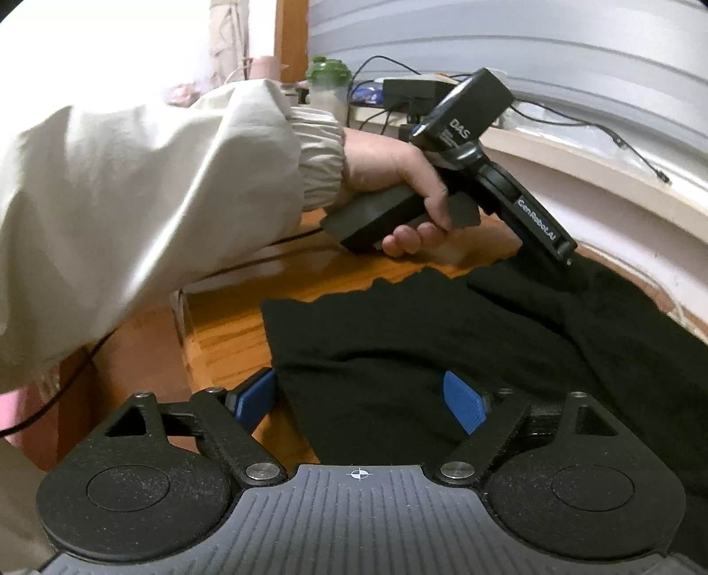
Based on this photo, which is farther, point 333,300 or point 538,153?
point 538,153

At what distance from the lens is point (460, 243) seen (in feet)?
0.991

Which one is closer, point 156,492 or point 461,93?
point 156,492

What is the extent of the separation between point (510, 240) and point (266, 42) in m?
1.422

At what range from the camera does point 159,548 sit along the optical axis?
0.109ft

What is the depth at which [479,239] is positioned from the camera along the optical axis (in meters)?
0.308

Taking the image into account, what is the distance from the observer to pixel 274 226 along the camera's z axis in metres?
0.220

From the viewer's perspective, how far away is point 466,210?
0.256m

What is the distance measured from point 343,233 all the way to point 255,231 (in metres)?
0.085

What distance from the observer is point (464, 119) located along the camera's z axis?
0.225 metres

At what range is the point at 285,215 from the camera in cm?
22.0

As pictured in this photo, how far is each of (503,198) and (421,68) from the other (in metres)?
0.559

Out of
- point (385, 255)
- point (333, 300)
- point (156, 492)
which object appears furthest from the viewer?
point (385, 255)

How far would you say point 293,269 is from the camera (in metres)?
0.266

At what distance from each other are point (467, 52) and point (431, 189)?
46.3 centimetres

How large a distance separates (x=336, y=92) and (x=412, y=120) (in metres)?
0.228

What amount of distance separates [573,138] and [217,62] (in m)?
1.695

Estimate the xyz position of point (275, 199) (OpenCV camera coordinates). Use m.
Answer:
(-0.056, -0.068, 0.207)

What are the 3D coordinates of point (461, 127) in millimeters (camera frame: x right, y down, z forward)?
(80, -138, 228)

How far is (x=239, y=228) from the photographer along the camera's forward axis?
20.3cm

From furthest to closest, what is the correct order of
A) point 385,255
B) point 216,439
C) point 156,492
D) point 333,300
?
point 385,255, point 333,300, point 216,439, point 156,492

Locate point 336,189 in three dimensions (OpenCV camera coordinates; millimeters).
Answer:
(-18, -85, 241)

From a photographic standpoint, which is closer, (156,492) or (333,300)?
(156,492)
